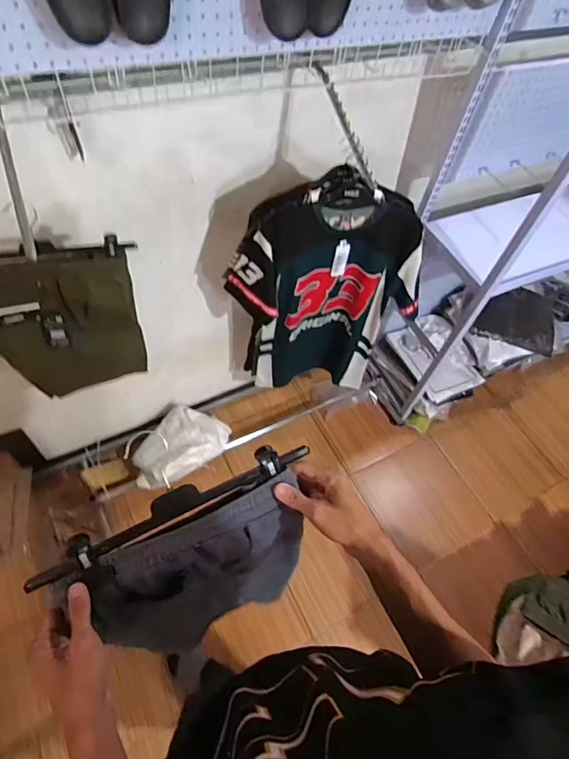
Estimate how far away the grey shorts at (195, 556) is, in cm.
65.9
